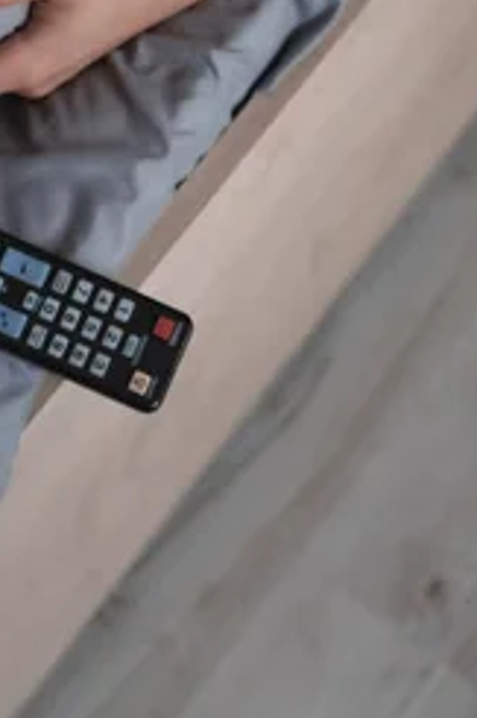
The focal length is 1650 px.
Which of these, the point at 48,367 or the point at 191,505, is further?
the point at 191,505

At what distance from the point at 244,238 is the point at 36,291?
0.61ft

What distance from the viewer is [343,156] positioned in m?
1.03

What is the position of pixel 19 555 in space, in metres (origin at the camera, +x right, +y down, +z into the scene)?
(-0.12, 0.11, 0.93)

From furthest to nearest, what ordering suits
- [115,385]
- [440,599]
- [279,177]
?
1. [440,599]
2. [279,177]
3. [115,385]

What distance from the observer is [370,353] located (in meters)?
1.21

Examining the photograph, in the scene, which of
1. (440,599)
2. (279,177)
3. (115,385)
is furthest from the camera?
(440,599)

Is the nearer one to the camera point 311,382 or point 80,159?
point 80,159

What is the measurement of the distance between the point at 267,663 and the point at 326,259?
27 centimetres

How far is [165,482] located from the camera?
3.45 feet

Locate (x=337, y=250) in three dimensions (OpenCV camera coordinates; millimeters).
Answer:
(67, -73, 1112)

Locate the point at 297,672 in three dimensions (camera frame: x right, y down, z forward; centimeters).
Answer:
(4, 21, 112)

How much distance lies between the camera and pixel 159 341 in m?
0.80

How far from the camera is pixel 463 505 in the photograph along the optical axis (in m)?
1.17

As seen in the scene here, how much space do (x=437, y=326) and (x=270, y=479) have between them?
0.56 ft

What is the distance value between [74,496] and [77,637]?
0.68 ft

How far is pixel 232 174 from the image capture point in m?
0.91

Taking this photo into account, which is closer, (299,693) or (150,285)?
(150,285)

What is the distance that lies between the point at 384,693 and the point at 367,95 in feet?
1.31

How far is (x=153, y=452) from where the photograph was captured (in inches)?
39.7

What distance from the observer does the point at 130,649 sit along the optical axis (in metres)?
1.12

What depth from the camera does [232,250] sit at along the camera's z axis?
951 mm

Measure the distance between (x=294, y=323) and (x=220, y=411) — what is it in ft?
0.28
